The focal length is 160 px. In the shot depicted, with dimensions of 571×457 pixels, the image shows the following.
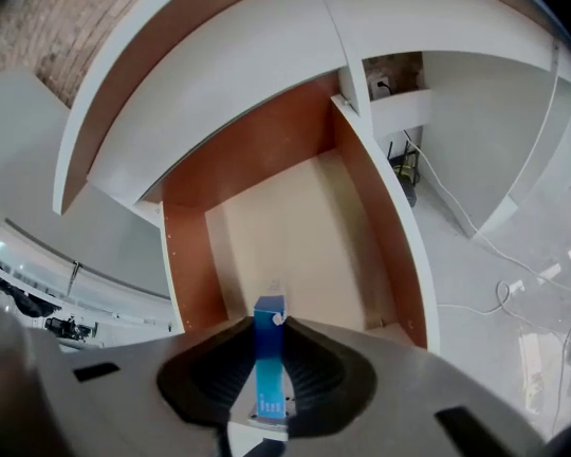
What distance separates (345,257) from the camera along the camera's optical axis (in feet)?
0.691

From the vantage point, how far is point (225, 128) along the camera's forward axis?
5.75 inches

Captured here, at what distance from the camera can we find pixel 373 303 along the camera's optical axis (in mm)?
190

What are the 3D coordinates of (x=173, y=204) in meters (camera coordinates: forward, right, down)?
(0.229, -0.185, -0.042)

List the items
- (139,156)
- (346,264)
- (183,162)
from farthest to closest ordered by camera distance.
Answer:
(346,264), (183,162), (139,156)

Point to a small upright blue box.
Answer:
[268,381]

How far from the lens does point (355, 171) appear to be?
0.184 meters

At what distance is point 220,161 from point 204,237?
151 millimetres

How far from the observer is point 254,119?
5.84 inches

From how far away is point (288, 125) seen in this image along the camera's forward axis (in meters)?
0.171

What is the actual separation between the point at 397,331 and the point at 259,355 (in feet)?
0.568

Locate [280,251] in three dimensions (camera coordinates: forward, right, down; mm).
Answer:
(240, -7, 34)

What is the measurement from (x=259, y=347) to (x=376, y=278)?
0.172m

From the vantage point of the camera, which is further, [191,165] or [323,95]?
[191,165]

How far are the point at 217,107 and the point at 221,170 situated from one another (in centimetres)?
9.7

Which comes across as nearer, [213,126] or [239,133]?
[213,126]

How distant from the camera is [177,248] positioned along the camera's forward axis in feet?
0.684

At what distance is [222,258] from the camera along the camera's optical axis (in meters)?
0.270
